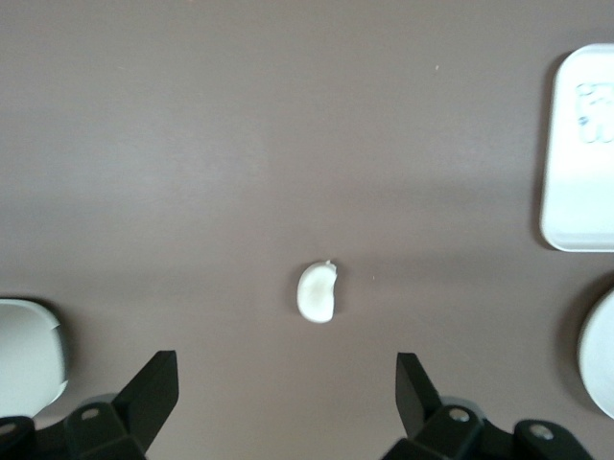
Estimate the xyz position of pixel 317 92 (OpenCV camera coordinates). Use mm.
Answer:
(8, -154, 403)

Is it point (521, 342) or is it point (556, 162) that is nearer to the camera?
point (556, 162)

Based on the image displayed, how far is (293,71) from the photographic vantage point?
40.0 cm

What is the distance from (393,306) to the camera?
439mm

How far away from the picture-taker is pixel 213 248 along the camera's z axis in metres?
0.428

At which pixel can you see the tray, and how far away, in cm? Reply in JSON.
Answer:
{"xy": [580, 154], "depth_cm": 41.2}

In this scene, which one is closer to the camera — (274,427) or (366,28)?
(366,28)

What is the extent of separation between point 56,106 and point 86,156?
0.061 metres

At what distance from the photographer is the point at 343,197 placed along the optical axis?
420 mm

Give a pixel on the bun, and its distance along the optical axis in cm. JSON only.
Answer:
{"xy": [317, 292], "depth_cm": 41.7}

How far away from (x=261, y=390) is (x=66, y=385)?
0.239 metres

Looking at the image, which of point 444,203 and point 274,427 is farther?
point 274,427

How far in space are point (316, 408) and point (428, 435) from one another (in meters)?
0.399

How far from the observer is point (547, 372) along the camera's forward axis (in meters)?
0.452

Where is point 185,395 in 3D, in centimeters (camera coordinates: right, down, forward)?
(-15.3, 19.9, 45.5)

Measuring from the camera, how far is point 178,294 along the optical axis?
43.6cm

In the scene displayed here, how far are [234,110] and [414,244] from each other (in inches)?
9.93

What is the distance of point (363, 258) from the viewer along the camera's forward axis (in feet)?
1.413

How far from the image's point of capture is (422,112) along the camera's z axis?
40.7 cm
